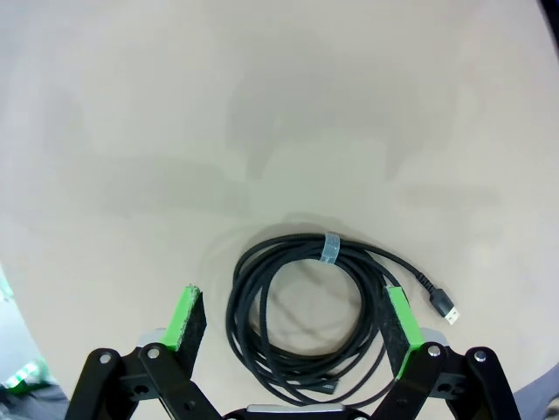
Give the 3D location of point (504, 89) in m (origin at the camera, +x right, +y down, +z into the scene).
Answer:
(0.185, -0.104, 0.198)

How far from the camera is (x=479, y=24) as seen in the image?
18.8cm

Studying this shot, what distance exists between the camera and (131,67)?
0.204 metres

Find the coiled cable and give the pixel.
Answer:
(306, 327)

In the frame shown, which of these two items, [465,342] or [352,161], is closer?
[352,161]

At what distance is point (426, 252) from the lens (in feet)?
0.741

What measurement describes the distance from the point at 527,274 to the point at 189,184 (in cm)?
30.8

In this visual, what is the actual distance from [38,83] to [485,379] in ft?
1.151

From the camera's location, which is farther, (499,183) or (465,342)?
(465,342)

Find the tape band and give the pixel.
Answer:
(332, 247)

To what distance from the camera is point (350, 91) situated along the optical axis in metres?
0.205

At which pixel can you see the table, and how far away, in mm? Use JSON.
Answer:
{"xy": [261, 104], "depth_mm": 209}

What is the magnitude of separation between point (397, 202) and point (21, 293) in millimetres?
369

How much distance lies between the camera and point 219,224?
22.5cm

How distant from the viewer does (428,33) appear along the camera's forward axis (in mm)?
193

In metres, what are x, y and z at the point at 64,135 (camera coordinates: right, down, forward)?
(-0.178, -0.068, 0.215)

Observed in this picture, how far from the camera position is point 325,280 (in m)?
0.232

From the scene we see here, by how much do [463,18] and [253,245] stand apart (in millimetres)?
249

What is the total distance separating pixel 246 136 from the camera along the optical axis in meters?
0.213

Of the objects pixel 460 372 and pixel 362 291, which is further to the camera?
pixel 362 291
